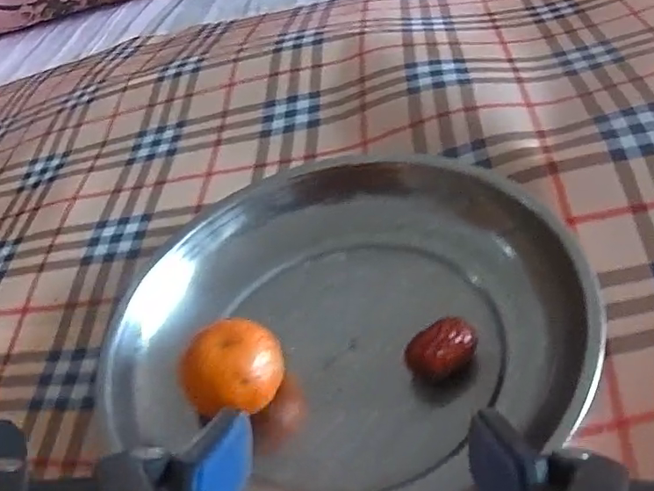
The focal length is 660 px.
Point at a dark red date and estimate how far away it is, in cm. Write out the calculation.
Location: (442, 350)
Endpoints: (411, 372), (473, 329)
Apparent size = √((473 − 411)² + (372 − 329)²) = 75 px
True size ≈ 3.0 cm
Distance = focal length × true size / apparent size = 660 × 3.0 / 75 = 26.4 cm
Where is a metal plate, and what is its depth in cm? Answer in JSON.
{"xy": [340, 255], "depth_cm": 32.3}
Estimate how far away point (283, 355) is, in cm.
28.8
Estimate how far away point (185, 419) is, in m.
0.269
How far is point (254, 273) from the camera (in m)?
0.323
